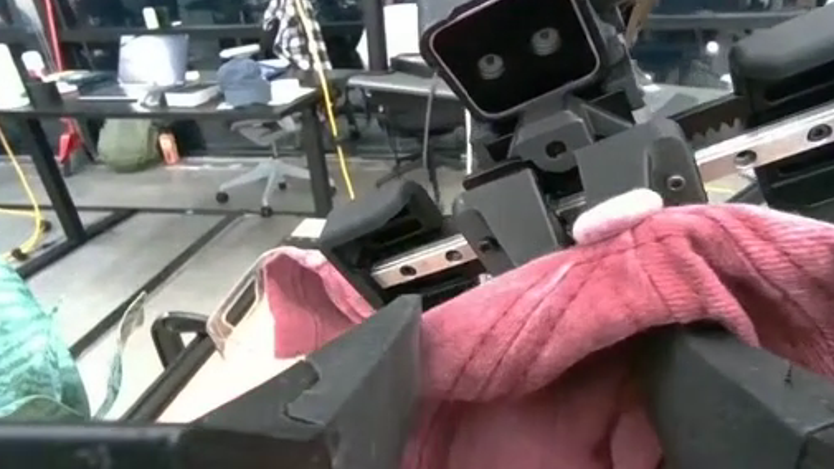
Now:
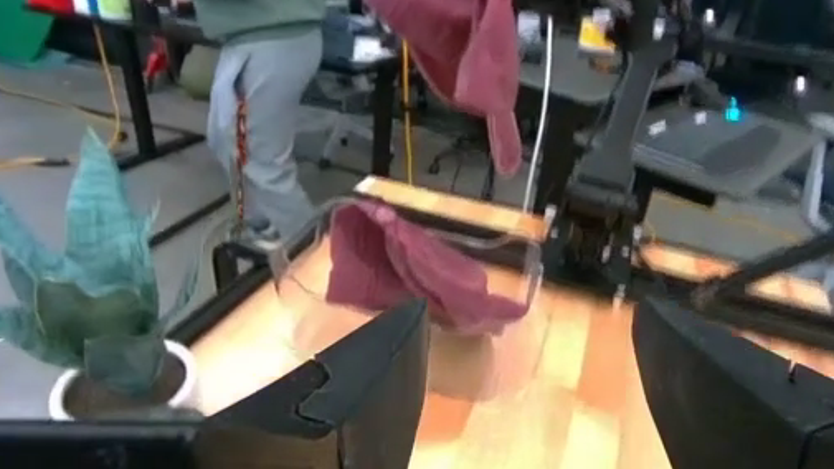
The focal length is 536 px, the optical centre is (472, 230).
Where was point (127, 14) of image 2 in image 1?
[25, 99]
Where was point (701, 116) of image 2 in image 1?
hidden
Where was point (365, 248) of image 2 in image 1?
[305, 295]
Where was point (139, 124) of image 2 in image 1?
[61, 211]
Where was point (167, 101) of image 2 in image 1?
[89, 181]
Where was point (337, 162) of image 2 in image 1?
[279, 208]
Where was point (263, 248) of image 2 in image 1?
[205, 315]
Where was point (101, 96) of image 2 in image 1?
[14, 189]
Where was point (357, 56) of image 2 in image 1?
[276, 99]
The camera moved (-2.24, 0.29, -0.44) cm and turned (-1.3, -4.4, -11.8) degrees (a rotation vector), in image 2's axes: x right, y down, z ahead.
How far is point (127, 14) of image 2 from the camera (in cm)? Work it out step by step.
Match in image 1: (25, 99)
Lens distortion: small
With the camera's turn undone = (25, 99) rotated by (1.3, 4.4, 11.8) degrees = (122, 13)
Disparity in x = 122 - 127 = -5 px, too small to triangulate
Depth ≈ 255.5 cm
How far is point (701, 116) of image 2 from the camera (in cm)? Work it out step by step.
Match in image 1: hidden, so can't triangulate
Depth ≈ 138.8 cm
